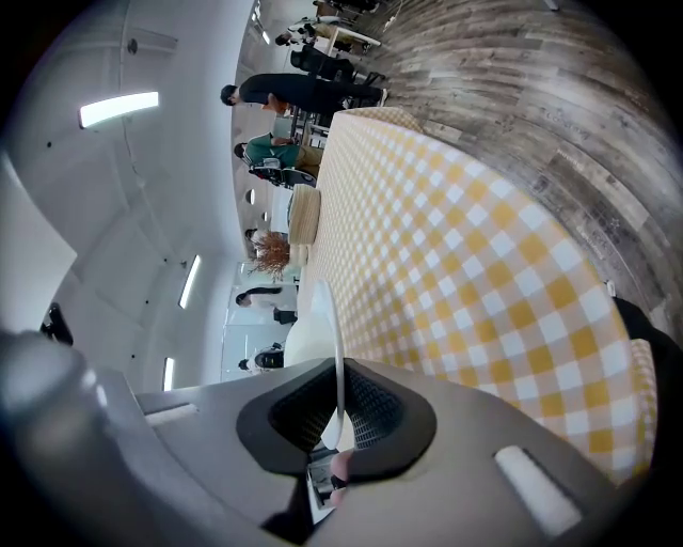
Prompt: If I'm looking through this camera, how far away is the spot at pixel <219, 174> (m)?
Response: 2.55

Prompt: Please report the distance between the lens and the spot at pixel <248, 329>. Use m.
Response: 3.39

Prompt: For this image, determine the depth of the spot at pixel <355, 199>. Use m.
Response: 0.22

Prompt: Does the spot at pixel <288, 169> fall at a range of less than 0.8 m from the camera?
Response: No.

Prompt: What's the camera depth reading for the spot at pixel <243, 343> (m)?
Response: 3.18

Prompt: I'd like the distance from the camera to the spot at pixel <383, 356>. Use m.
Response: 0.15

